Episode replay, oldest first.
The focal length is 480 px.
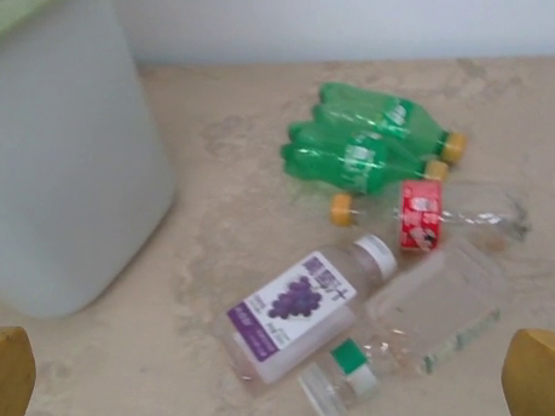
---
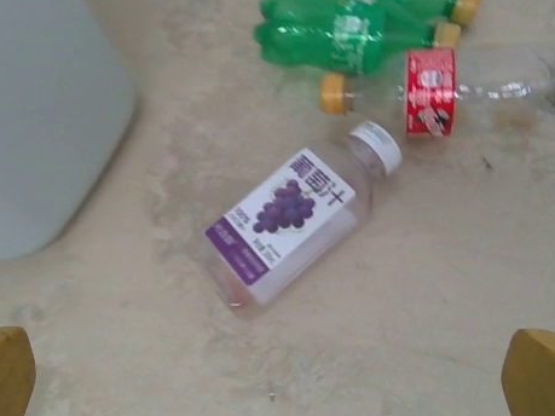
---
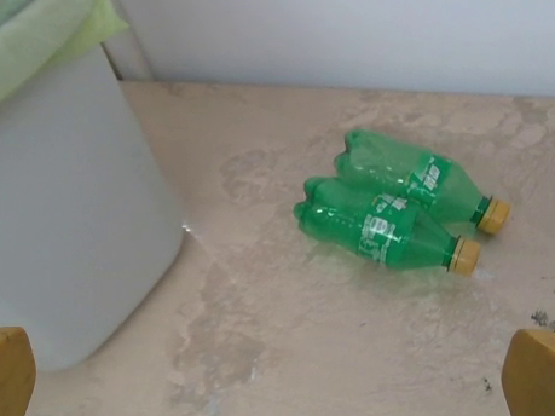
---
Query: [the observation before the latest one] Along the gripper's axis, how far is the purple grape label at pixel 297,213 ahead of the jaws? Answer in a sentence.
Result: I'd say 0.202 m.
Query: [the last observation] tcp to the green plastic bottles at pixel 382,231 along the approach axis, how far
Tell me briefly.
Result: Something like 0.267 m.
